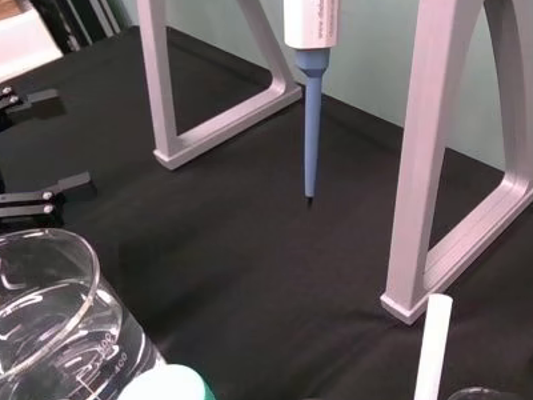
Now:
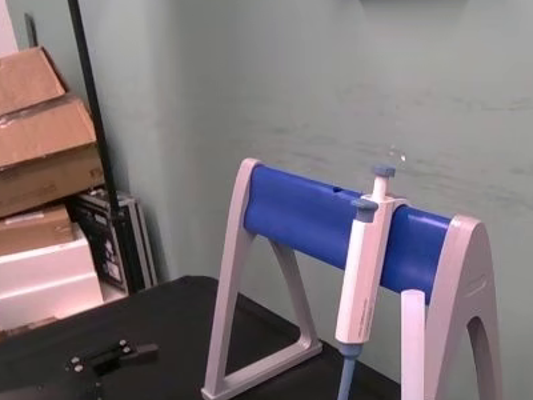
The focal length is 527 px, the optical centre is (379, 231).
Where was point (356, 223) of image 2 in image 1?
out of view
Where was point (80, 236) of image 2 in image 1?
[28, 8]
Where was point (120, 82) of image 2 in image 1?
out of view
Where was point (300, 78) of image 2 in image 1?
out of view
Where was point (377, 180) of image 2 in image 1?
out of view
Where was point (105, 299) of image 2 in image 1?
hidden
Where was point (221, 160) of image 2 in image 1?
out of view
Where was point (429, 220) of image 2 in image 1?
out of view
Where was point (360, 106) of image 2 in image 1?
out of view
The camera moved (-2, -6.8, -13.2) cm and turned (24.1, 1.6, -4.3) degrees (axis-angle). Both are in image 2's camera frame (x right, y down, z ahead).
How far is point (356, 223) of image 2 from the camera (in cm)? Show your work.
Same point in image 1: out of view, so can't triangulate
Depth ≈ 41.1 cm
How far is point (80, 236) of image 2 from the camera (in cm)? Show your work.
Same point in image 1: (28, 8)
Lens distortion: too large to triangulate
Depth ≈ 166.7 cm
